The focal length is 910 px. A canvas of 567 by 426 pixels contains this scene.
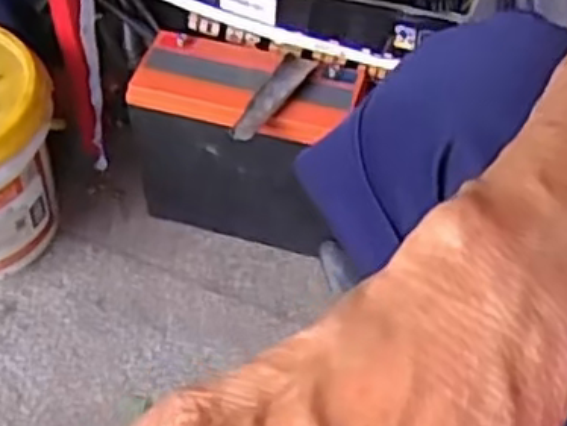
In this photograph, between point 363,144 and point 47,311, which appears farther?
point 47,311

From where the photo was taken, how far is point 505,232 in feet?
0.73

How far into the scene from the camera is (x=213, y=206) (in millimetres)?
818

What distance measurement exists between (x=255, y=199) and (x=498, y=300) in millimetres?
579

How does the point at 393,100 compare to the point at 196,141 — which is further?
the point at 196,141

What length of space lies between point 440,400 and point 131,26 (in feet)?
2.16

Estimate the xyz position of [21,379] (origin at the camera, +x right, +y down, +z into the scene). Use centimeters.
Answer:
(-21.6, 13.7, 76.1)

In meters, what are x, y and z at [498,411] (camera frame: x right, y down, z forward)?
(0.046, 0.042, 0.203)

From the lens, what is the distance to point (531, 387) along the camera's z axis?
20.8cm

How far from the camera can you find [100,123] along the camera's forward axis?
0.86 m

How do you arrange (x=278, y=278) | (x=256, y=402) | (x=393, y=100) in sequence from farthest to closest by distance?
(x=278, y=278) → (x=393, y=100) → (x=256, y=402)

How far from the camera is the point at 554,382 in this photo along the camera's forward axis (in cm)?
21.1

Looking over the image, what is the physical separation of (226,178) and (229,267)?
0.10 metres

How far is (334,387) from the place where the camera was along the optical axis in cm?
20.5

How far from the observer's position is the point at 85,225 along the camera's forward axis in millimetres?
893

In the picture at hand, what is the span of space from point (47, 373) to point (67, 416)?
4.3cm

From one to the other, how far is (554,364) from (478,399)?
0.85 inches

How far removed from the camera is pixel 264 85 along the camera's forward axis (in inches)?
28.58

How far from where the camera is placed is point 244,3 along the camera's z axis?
74.7cm

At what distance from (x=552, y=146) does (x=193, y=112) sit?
0.50m

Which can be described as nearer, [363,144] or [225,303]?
[363,144]

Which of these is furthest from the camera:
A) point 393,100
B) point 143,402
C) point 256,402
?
point 143,402

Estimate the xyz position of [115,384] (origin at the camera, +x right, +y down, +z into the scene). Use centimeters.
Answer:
(-13.7, 13.9, 75.8)
